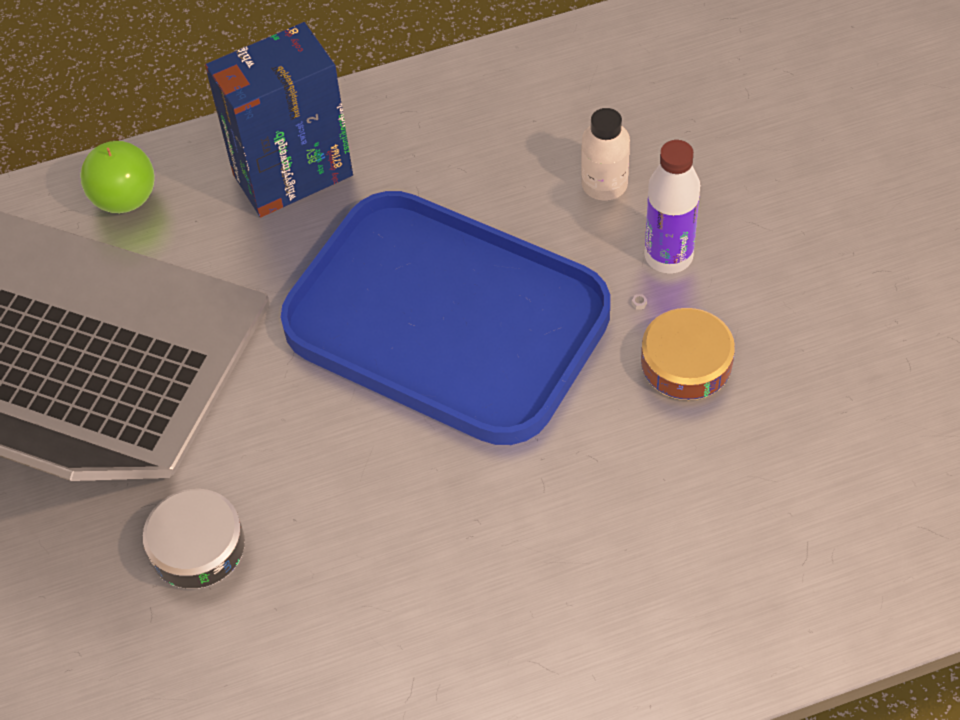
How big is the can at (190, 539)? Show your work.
Real span ≈ 8.3 cm
Endpoints: (147, 554), (240, 523)
Apparent span = sqrt((240 - 147)^2 + (554 - 523)^2) = 98 px
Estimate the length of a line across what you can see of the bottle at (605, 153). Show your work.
Real span ≈ 4.6 cm
Endpoints: (582, 153), (628, 154)
Apparent span = sqrt((628 - 582)^2 + (154 - 153)^2) = 46 px
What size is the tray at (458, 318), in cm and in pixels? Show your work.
Real span ≈ 28.7 cm
Endpoints: (317, 254), (578, 374)
Apparent span = sqrt((578 - 317)^2 + (374 - 254)^2) = 287 px
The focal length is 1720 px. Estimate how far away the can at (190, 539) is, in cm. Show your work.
Distance = focal length * real span / apparent span = 1720 * 8.3 / 98 = 145.7 cm
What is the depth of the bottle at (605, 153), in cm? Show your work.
Distance = focal length * real span / apparent span = 1720 * 4.6 / 46 = 172.0 cm
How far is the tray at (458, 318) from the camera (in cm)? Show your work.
Distance = focal length * real span / apparent span = 1720 * 28.7 / 287 = 172.0 cm
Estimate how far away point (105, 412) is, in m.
1.589
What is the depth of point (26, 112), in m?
3.007
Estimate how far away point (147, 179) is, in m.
1.704
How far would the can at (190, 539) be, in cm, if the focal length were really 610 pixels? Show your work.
Distance = focal length * real span / apparent span = 610 * 8.3 / 98 = 51.7 cm
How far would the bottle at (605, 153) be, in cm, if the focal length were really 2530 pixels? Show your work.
Distance = focal length * real span / apparent span = 2530 * 4.6 / 46 = 253.0 cm
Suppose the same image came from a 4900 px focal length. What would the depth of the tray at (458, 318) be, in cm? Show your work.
Distance = focal length * real span / apparent span = 4900 * 28.7 / 287 = 490.0 cm
